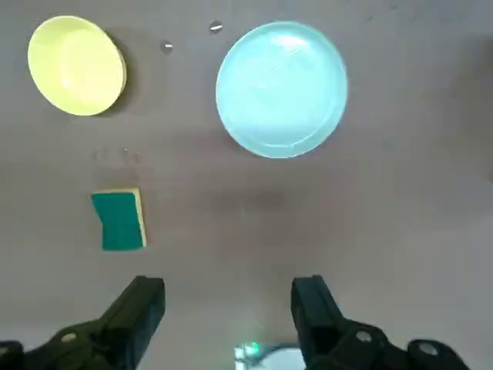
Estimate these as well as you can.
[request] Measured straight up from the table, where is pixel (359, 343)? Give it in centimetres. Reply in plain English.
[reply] It's 38.9 cm up.
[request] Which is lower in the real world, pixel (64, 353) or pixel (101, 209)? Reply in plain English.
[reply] It's pixel (101, 209).
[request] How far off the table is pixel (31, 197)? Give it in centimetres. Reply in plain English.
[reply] It's 0.0 cm up.
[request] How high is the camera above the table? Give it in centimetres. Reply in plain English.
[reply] The camera is at 45.5 cm.
